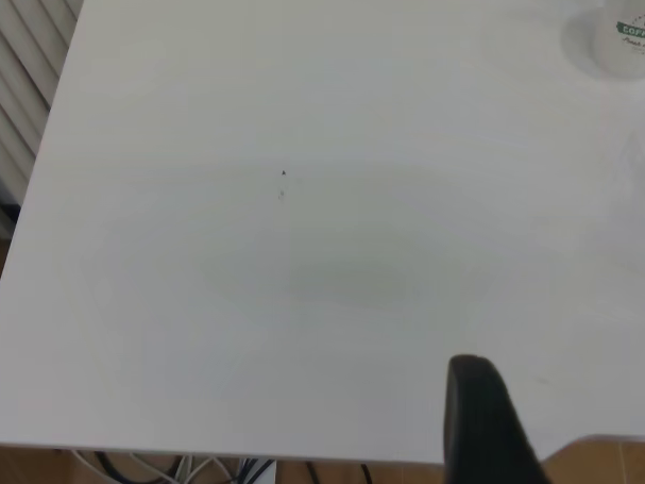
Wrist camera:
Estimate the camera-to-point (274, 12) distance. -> 64.2 centimetres
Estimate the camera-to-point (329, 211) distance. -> 54.1 centimetres
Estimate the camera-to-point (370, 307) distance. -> 50.2 centimetres
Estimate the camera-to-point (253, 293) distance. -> 51.2 centimetres
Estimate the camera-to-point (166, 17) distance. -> 64.5 centimetres
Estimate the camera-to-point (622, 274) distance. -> 50.3 centimetres
